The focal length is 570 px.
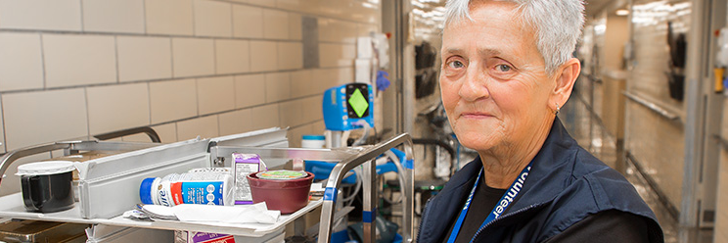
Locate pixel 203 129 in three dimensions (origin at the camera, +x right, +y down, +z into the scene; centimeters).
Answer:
(-78, 4, 270)

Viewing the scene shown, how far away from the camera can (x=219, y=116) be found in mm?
2836

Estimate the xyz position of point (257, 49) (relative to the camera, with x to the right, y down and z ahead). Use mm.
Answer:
(-615, -414, 3227)

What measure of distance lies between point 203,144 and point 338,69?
9.71ft

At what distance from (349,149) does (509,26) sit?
0.65m

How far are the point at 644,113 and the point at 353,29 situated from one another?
19.1 ft

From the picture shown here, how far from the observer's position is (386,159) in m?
3.89

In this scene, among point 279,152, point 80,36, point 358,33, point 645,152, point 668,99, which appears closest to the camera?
point 279,152

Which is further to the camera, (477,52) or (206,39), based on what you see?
(206,39)

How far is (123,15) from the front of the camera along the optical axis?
2.16 meters

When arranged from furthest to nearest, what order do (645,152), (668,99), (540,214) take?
(645,152), (668,99), (540,214)

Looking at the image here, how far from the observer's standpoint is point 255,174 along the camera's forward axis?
4.24ft

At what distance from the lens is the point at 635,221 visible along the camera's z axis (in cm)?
101

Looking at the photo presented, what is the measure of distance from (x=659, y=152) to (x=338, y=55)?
4934mm

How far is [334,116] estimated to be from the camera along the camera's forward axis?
9.39 feet

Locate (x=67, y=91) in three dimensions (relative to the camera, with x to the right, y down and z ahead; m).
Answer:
(-1.03, -0.10, 1.90)

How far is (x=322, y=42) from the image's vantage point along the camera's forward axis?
13.5 ft

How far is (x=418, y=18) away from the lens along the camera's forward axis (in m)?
7.10

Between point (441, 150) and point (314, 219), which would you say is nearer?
point (314, 219)

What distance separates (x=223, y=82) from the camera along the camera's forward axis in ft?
9.42

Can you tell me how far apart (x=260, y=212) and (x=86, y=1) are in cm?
130

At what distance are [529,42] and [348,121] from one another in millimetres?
1810

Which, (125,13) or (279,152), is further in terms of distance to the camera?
(125,13)
